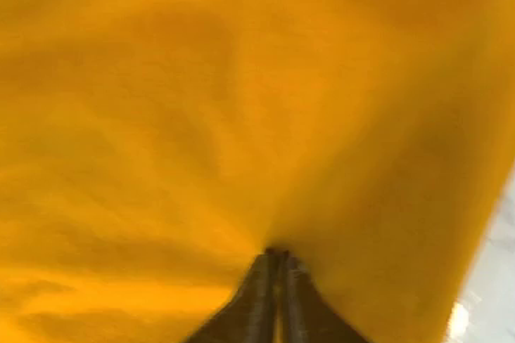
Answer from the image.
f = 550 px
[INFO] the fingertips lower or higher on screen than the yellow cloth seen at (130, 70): lower
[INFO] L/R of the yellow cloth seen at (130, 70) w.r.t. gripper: left
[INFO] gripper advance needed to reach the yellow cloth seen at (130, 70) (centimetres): 3.2
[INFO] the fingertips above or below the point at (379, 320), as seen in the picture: above
